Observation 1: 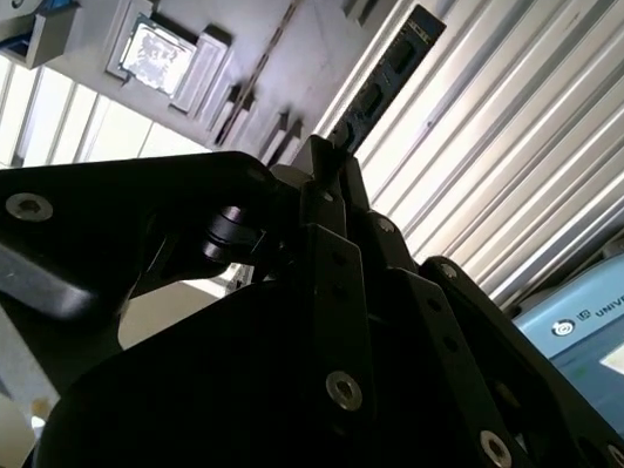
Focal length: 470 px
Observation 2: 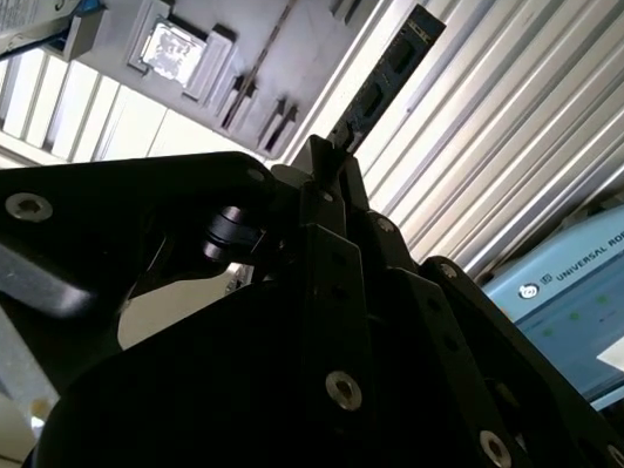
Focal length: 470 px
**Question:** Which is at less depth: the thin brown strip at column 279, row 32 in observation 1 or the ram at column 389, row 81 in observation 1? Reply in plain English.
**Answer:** Between the thin brown strip at column 279, row 32 in observation 1 and the ram at column 389, row 81 in observation 1, the one that comes first in depth is the ram.

